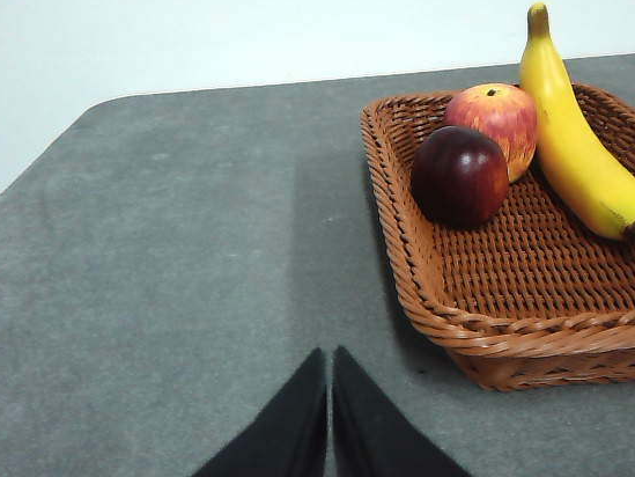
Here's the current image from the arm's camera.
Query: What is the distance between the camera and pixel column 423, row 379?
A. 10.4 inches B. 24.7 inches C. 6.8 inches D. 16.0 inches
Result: A. 10.4 inches
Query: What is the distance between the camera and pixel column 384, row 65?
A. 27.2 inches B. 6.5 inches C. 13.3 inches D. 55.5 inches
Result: A. 27.2 inches
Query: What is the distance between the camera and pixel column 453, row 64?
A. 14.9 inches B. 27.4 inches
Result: B. 27.4 inches
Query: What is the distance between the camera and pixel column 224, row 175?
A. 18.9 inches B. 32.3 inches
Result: A. 18.9 inches
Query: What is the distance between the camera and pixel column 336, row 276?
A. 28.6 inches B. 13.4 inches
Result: B. 13.4 inches
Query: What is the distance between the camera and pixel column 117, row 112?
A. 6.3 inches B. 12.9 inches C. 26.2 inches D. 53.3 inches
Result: C. 26.2 inches
